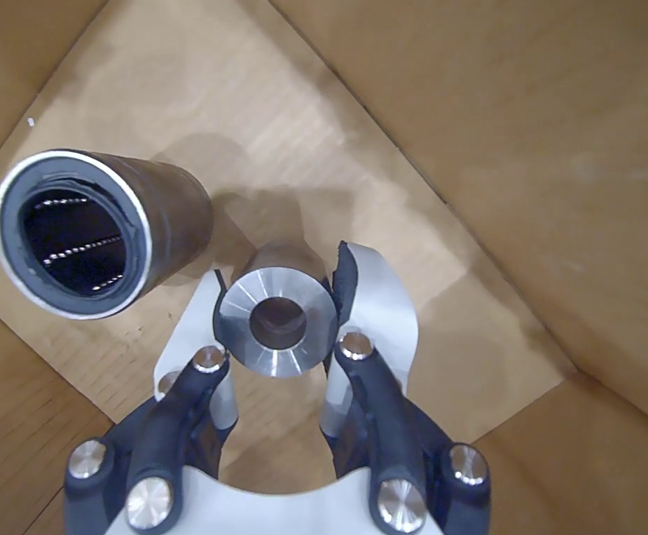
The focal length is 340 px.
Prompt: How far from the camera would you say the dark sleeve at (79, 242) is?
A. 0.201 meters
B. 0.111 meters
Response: B

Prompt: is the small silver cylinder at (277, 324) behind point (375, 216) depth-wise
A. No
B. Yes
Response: A

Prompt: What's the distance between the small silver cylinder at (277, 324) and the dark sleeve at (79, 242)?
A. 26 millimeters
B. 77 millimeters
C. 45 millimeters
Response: B

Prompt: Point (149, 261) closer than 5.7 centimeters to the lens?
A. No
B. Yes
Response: A

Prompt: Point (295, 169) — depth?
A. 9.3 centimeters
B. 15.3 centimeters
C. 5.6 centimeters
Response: B

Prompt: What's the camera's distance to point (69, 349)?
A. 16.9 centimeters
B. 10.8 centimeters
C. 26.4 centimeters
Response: A

